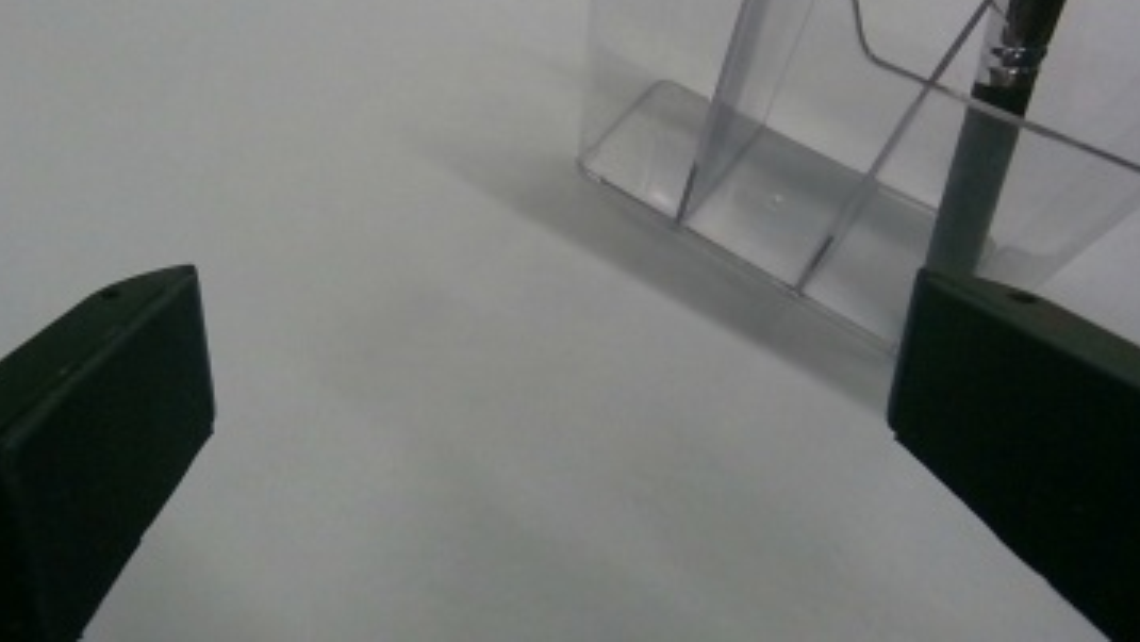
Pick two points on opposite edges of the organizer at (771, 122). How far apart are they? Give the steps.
True size ≈ 12.3 cm
Edge pixels: (592, 0), (1129, 212)
Size in pixels = sqrt((1129 - 592)^2 + (212 - 0)^2) = 577 px
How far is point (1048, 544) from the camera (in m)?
0.071
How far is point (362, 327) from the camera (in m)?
0.213
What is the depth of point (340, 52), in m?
0.285
